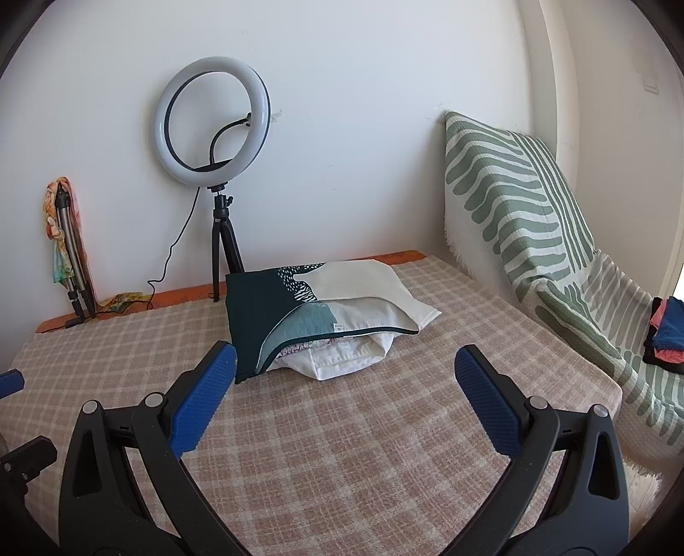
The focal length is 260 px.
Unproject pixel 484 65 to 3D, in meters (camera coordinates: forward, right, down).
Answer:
(0.561, 0.452, -0.658)

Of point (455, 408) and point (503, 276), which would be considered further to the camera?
point (503, 276)

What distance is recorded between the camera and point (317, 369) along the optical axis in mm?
299

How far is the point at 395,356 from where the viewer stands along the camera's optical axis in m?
0.345

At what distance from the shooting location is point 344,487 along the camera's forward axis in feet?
0.591

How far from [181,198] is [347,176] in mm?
374

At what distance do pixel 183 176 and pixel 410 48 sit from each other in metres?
0.618

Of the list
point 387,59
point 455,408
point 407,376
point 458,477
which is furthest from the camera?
point 387,59

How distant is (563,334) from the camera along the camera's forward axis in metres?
0.379

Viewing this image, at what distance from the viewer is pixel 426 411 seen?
0.845ft

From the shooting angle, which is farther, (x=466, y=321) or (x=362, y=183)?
(x=362, y=183)

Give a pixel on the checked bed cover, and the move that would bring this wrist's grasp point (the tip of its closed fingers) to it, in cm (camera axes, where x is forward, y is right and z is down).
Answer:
(364, 449), offset (9.0, 1.9, 14.2)

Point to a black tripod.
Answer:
(219, 212)

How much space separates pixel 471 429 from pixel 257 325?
29.1cm

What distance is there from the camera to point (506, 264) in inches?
20.26

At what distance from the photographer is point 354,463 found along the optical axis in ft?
0.669

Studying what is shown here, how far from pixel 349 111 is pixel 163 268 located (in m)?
0.547

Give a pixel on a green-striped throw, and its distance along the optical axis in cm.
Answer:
(535, 214), 54.1 cm

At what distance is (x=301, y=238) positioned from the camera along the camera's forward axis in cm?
60.5

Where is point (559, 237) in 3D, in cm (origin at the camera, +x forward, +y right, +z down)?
(57.4, 63.1, -9.7)
